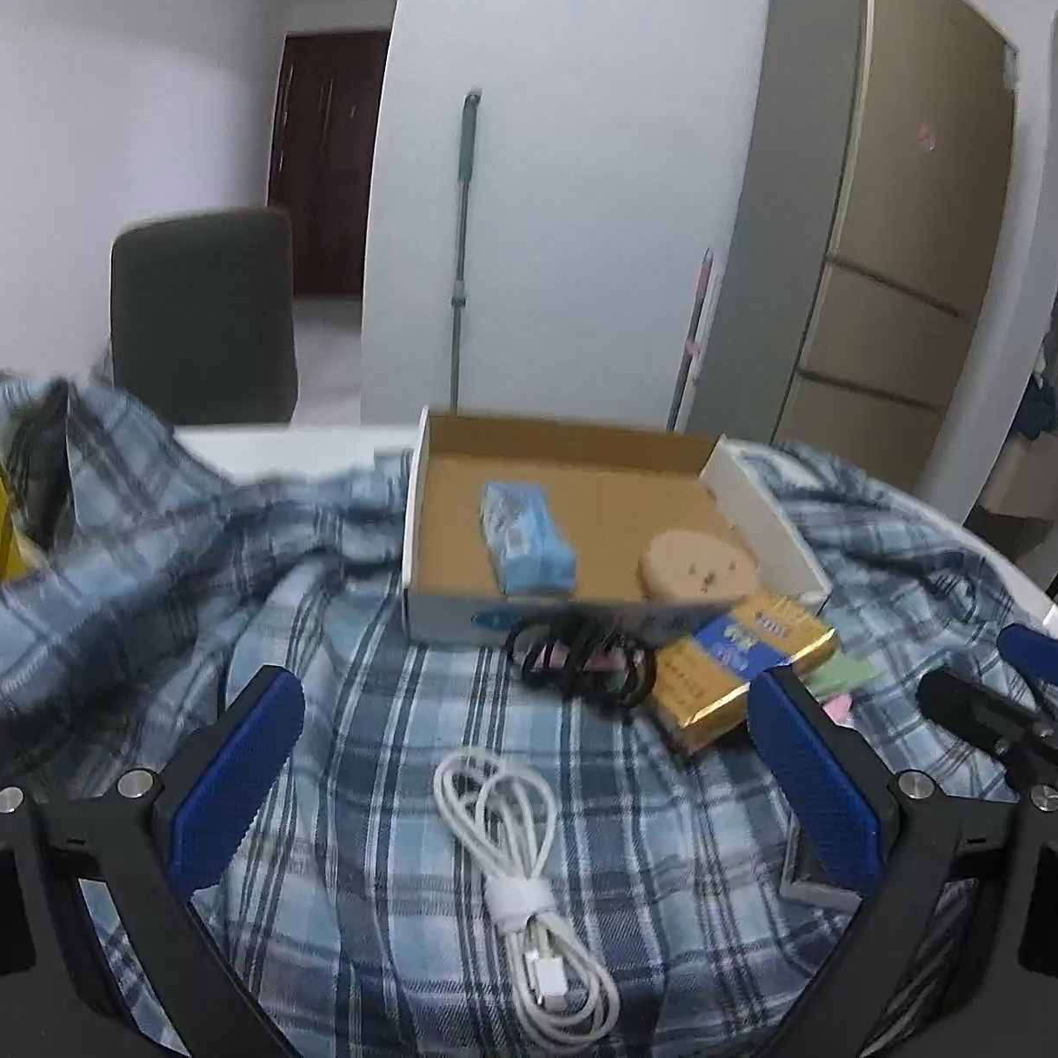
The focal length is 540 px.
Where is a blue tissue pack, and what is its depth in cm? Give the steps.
Position in the image: (534, 561)
Opposite edges: (488, 549), (557, 529)
Apparent size = sqrt((557 - 488)^2 + (549 - 529)^2) = 72 px
Physical size ≈ 4.1 cm
Distance from the camera = focal length * physical size / apparent size = 540 * 4.1 / 72 = 30.8 cm
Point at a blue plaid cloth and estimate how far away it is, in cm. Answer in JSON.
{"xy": [181, 581], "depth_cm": 21.2}
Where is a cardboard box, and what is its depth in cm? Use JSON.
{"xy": [615, 487], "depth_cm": 40.7}
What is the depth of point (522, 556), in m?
0.289
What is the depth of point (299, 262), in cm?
339.7
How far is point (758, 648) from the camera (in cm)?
22.3
